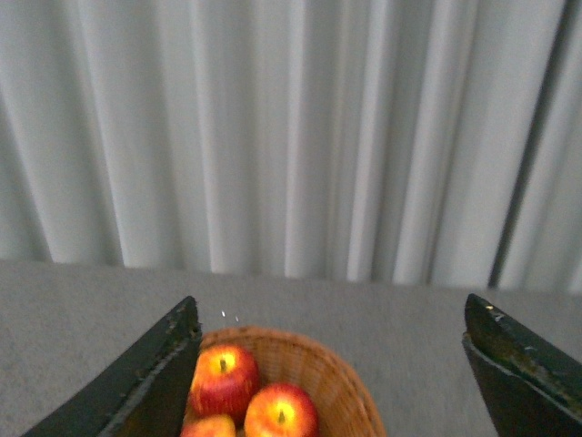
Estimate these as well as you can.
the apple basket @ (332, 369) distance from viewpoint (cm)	36.4
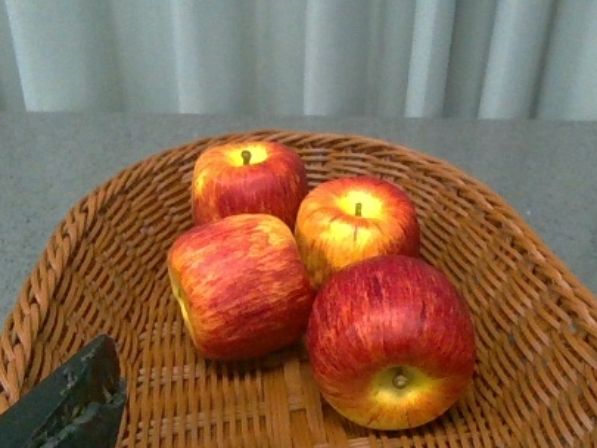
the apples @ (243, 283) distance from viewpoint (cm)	25.8
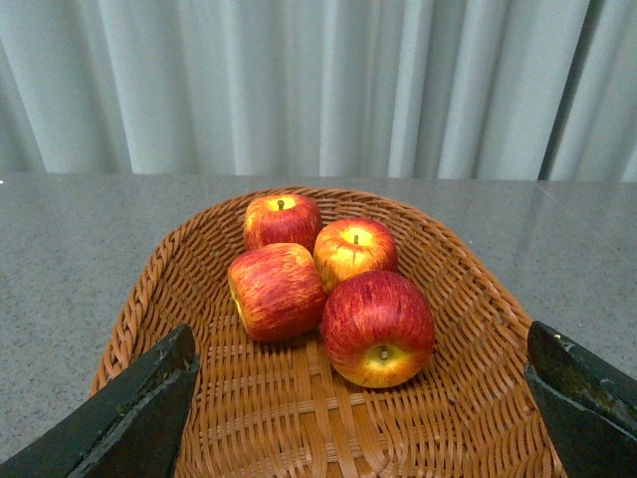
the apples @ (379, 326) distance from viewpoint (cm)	22.1
